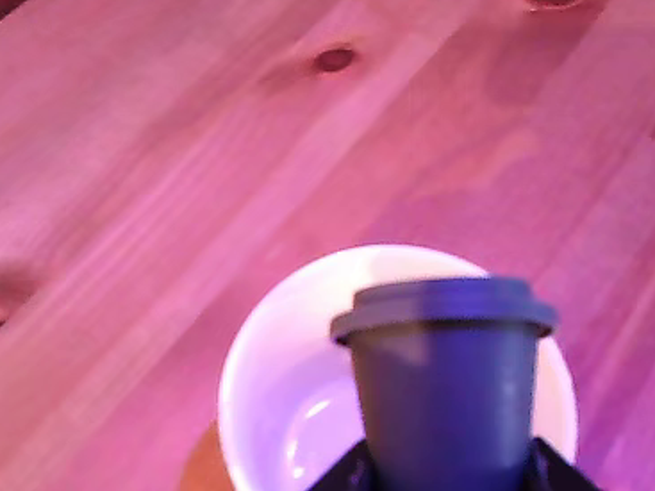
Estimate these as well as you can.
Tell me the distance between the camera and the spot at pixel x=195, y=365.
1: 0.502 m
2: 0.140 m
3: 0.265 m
3

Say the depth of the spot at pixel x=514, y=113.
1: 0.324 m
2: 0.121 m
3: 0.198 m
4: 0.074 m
1

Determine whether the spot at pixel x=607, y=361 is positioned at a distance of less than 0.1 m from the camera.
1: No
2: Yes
1

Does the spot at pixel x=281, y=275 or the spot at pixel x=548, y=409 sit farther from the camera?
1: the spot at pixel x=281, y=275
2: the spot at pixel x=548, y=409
1

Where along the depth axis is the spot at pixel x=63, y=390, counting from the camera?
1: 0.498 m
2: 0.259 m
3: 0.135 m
2

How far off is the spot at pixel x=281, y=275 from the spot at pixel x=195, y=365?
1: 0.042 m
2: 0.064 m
1

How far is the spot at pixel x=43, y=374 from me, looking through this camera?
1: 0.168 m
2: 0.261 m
2

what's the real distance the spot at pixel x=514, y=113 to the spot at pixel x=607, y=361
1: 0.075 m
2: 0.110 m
2

